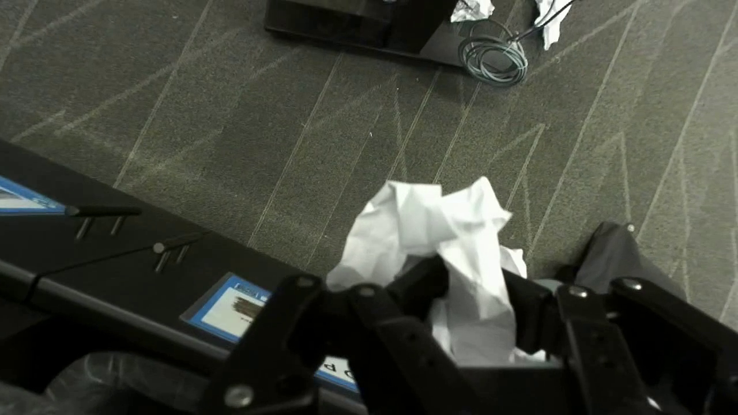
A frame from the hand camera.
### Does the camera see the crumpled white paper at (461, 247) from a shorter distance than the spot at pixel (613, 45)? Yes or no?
yes

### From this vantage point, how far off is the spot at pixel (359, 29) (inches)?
37.5

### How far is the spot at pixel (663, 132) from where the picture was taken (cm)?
116.8

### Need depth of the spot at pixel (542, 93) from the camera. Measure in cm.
110.3

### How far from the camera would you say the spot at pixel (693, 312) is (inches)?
4.5

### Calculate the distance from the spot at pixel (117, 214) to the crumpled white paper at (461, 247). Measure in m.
0.444

